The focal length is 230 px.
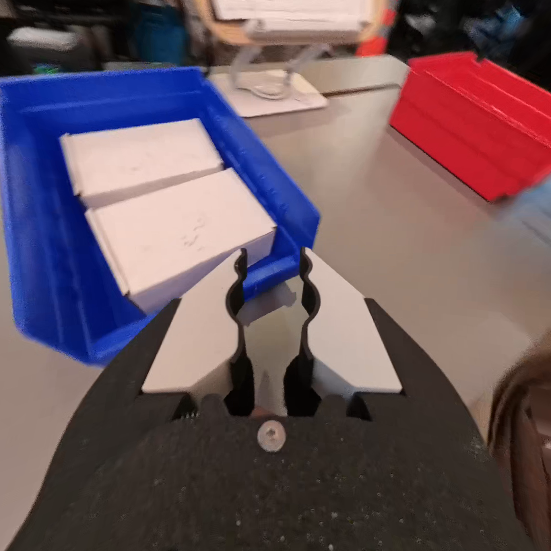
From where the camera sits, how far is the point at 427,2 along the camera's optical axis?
1915 millimetres

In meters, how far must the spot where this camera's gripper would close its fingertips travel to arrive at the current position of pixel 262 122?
0.402

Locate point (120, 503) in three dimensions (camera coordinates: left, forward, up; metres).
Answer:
(0.027, 0.041, -0.040)

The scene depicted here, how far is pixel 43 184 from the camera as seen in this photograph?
0.220 meters

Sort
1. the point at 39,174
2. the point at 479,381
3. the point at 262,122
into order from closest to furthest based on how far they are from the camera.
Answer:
1. the point at 39,174
2. the point at 479,381
3. the point at 262,122

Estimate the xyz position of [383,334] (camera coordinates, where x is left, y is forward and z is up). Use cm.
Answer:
(-3.7, 7.9, -2.0)

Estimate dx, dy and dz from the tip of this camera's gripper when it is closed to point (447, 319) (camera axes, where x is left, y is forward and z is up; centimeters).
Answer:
(-21.4, 13.4, -6.9)

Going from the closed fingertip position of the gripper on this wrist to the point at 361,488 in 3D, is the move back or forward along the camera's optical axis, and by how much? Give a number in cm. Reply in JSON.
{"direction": "back", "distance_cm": 11.0}

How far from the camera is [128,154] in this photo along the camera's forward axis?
0.884ft

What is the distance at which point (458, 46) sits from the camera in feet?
9.077

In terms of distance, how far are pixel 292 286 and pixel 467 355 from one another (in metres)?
0.217

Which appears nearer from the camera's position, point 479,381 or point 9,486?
point 9,486

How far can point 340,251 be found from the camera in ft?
1.037

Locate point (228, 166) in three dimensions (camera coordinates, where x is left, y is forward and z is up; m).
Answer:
(0.064, 0.315, 0.149)

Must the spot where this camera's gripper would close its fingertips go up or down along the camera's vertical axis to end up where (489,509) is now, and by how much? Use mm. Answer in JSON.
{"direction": "down", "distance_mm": 58}

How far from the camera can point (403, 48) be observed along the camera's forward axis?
257.9 cm

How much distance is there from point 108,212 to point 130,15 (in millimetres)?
1551

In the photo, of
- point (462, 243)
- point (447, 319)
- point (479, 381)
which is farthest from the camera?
point (462, 243)

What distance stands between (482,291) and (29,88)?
1.923ft

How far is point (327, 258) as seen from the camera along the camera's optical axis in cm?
30.8

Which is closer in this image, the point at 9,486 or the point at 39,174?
the point at 9,486

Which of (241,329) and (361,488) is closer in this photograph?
(361,488)

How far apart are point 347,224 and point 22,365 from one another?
39.1 cm

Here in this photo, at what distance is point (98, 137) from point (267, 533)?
1.246 feet

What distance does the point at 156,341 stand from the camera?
76 mm

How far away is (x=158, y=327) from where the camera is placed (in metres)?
0.081

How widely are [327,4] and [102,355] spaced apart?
0.552m
